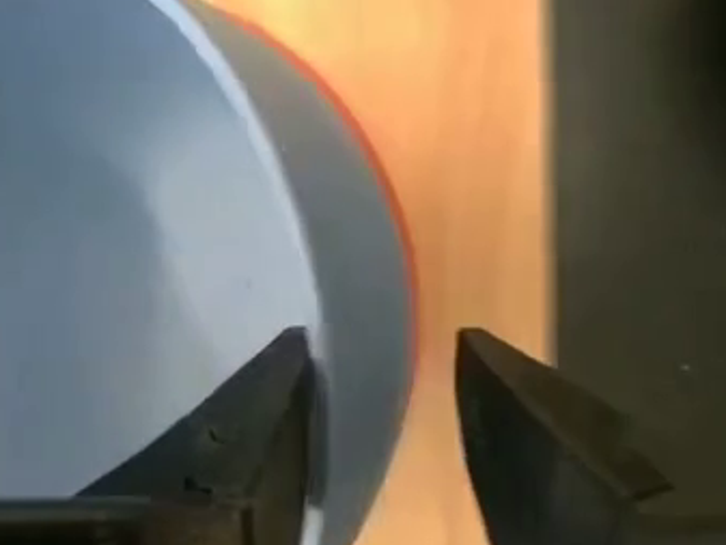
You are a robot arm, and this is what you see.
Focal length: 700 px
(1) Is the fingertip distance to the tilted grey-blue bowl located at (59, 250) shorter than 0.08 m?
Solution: No
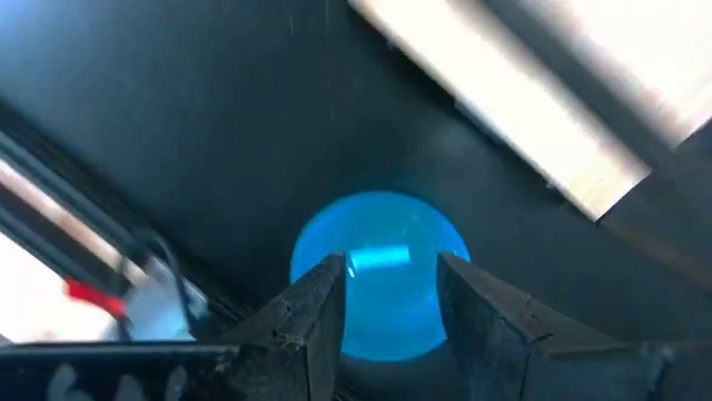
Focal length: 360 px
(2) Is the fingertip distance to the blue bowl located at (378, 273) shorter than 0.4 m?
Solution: Yes
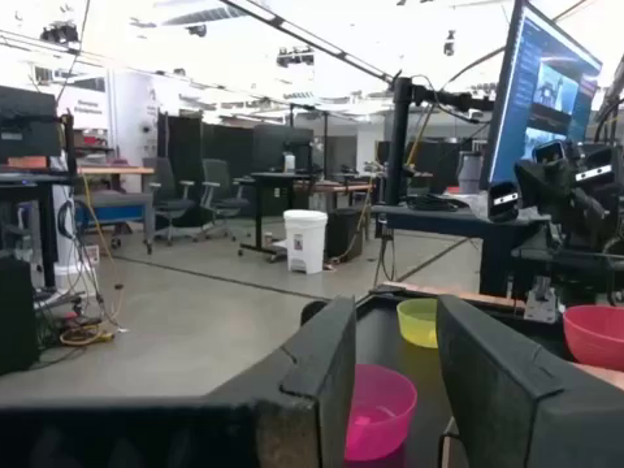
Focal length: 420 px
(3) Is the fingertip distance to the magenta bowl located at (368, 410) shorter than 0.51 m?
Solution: Yes
